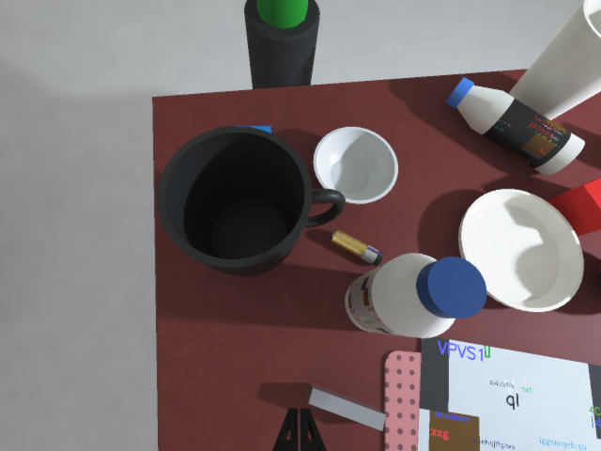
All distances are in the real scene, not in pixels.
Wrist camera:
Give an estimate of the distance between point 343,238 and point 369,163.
91 mm
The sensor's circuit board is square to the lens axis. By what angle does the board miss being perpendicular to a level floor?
72 degrees
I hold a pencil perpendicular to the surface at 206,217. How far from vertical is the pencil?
82 degrees
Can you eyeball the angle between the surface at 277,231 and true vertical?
90 degrees
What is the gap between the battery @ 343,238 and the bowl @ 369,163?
27 mm
